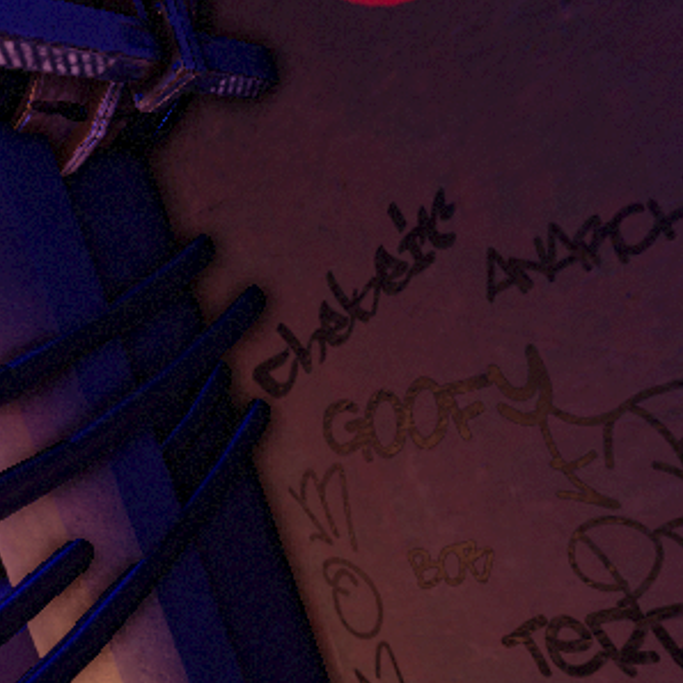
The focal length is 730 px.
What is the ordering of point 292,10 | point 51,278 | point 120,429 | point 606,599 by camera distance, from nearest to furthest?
point 120,429
point 51,278
point 606,599
point 292,10

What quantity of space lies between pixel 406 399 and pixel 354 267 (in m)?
0.82

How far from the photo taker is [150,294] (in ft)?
13.9

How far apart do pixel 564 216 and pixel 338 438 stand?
173 cm

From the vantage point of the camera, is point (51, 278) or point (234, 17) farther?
point (234, 17)

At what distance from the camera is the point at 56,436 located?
11.7 ft

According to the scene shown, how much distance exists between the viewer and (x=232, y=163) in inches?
186

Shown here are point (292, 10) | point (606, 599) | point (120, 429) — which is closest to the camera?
point (120, 429)

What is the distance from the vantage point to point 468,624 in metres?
4.42

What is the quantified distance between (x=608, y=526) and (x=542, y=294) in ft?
4.04

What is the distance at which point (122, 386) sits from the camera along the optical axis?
12.7 feet

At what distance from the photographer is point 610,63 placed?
377 centimetres

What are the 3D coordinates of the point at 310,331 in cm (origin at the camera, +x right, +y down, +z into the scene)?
(-22, -4, 464)

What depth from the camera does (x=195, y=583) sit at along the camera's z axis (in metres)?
3.87

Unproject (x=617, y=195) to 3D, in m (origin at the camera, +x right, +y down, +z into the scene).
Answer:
(1.19, -0.60, 3.81)

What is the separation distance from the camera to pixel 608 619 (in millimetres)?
4049

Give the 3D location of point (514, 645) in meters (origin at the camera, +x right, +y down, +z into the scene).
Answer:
(1.00, 1.79, 4.31)

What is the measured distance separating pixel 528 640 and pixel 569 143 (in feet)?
8.60

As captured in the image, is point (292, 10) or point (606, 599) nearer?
point (606, 599)

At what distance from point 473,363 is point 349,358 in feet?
2.41

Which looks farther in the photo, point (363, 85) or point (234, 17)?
point (234, 17)

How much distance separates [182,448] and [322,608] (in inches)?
62.1

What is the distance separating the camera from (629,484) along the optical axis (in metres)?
3.93
